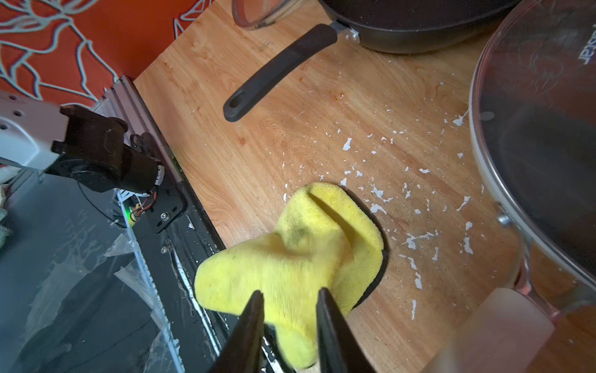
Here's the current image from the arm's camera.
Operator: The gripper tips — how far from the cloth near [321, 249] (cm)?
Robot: 13.7 cm
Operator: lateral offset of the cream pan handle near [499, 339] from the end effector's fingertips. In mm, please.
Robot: right 130 mm
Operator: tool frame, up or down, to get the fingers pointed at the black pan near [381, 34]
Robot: up
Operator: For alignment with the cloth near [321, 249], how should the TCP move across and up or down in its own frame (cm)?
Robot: right 3.1 cm, down 7.5 cm
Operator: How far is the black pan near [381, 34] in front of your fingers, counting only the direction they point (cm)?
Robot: 23.3 cm
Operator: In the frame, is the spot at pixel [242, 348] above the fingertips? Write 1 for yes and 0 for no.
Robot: 0
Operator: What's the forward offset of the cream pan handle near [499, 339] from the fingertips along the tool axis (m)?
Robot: 0.014 m
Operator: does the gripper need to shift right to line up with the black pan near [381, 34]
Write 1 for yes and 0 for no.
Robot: 1
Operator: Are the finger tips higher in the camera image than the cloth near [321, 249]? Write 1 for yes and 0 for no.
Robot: 0
